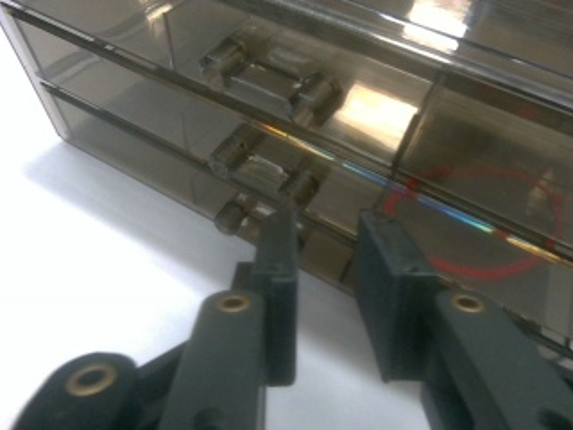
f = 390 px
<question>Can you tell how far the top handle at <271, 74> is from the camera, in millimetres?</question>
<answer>Approximately 97 millimetres.</answer>
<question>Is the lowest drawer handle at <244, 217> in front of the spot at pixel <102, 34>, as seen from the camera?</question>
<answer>no</answer>
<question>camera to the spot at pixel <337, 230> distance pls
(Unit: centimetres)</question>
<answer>I'd say 13.4 centimetres.</answer>
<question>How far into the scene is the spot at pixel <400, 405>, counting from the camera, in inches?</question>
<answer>5.4 inches, roughly.</answer>
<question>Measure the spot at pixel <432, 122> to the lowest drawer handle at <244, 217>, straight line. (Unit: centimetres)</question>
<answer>Just about 8.6 centimetres.</answer>
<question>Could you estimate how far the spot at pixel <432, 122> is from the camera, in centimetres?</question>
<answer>Depth: 9.0 centimetres.</answer>
